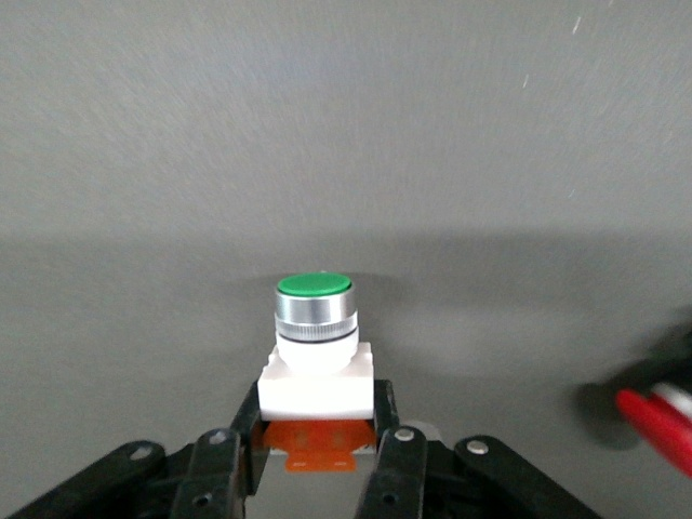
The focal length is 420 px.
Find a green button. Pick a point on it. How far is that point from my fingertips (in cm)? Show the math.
Where the fingertips would meet: at (322, 422), depth: about 16.4 cm
Green button: at (316, 283), depth: about 14.7 cm
Ahead = object depth - fingertip depth = 14.7 - 16.4 = -1.7 cm
Right of the fingertips: about -0.1 cm
Down from the fingertips: about -5.5 cm
Total distance = sqrt(ahead^2 + right^2 + down^2) = sqrt((-1.7)^2 + (-0.1)^2 + (-5.5)^2) = 5.8 cm
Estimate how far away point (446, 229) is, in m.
0.166
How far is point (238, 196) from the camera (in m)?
0.165
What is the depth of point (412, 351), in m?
0.177
